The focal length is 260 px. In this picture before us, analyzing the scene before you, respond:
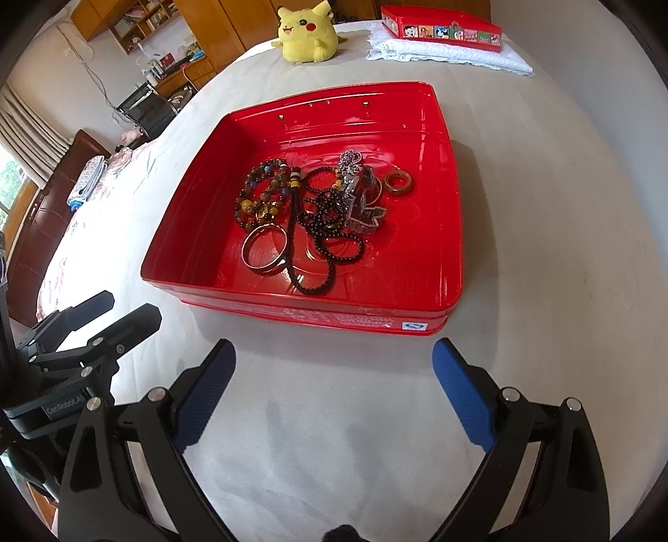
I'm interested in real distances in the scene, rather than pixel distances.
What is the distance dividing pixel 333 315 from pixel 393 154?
0.628 ft

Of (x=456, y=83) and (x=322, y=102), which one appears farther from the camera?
(x=456, y=83)

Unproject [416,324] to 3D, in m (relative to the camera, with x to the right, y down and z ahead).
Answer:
(0.048, 0.030, 0.144)

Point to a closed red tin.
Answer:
(442,29)

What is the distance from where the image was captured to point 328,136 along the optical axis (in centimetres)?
27.8

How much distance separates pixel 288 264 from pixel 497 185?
8.50 inches

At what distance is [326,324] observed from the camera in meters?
0.179

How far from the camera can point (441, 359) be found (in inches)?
4.09

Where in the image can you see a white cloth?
(451,54)

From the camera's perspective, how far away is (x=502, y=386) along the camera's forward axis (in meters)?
0.142

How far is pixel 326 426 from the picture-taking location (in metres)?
0.163

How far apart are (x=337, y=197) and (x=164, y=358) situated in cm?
24.5

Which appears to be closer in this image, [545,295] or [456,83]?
[545,295]

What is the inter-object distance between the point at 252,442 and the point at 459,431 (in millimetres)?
160

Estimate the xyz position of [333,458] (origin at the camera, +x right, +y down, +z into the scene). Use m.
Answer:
(-0.001, 0.135, 0.151)

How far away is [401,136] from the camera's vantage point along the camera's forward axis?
255 mm

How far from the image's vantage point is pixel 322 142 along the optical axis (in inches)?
11.07

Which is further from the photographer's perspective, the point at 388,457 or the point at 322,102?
the point at 322,102

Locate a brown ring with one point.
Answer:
(398,183)

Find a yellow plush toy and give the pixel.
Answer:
(309,35)

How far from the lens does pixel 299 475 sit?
5.89 inches
